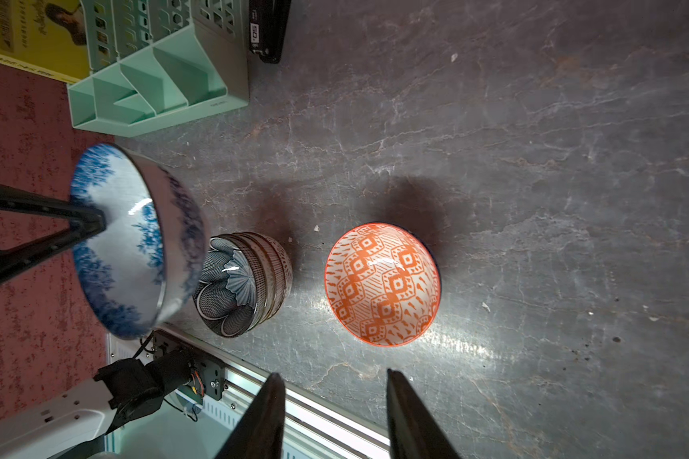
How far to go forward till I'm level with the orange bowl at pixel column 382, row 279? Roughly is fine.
The orange bowl at pixel column 382, row 279 is 0.20 metres ahead.
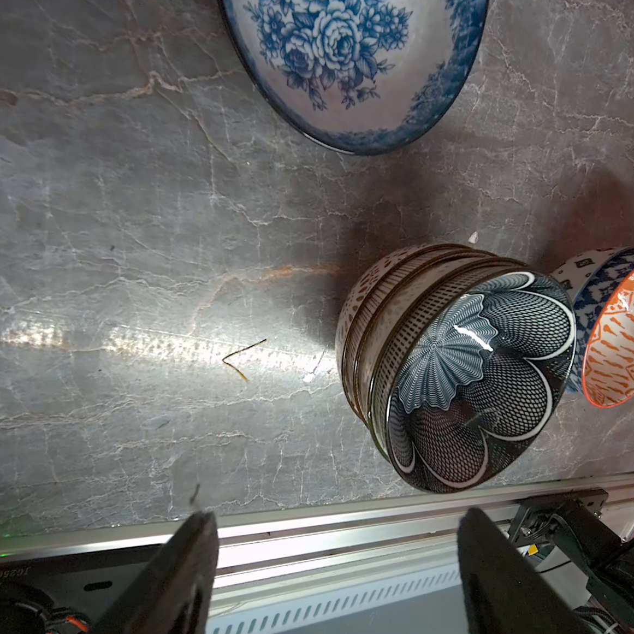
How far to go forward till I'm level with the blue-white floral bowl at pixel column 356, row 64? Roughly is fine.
The blue-white floral bowl at pixel column 356, row 64 is 0.16 metres ahead.
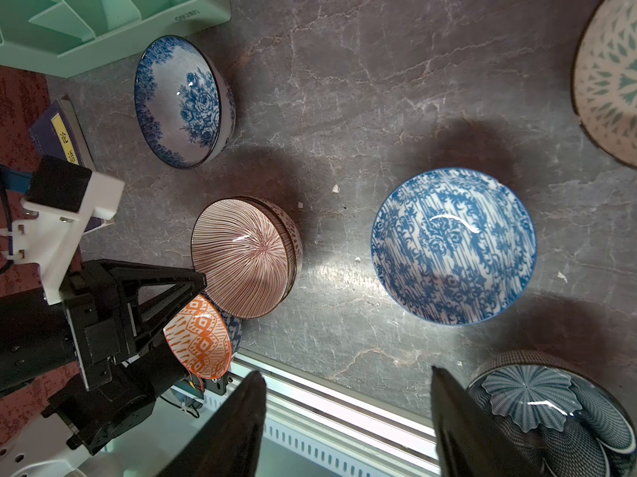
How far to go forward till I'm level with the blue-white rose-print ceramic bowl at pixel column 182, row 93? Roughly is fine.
The blue-white rose-print ceramic bowl at pixel column 182, row 93 is 0.28 metres ahead.
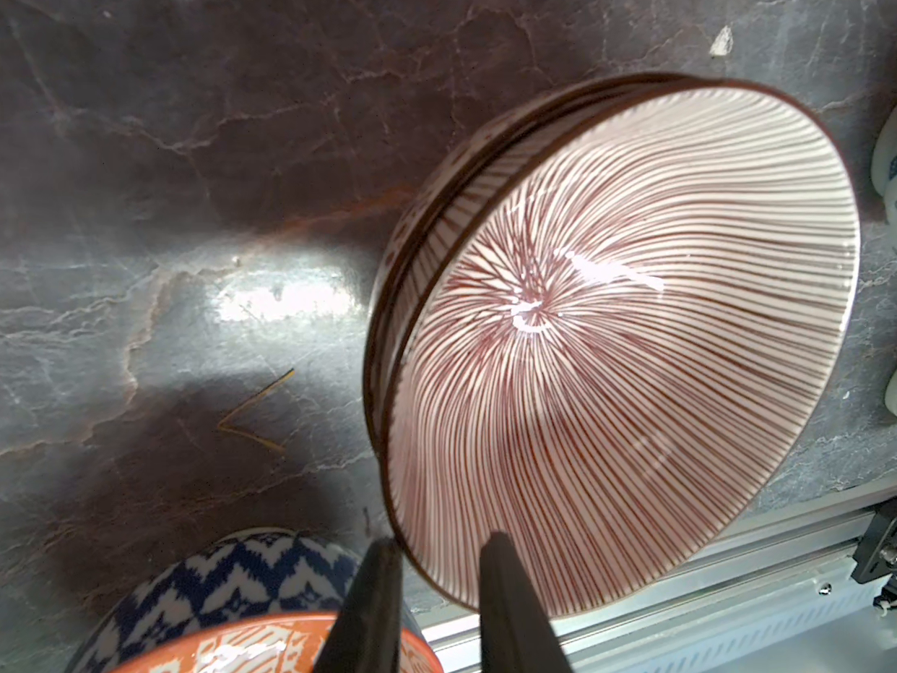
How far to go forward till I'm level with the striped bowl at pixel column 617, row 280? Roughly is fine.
The striped bowl at pixel column 617, row 280 is 0.06 metres ahead.
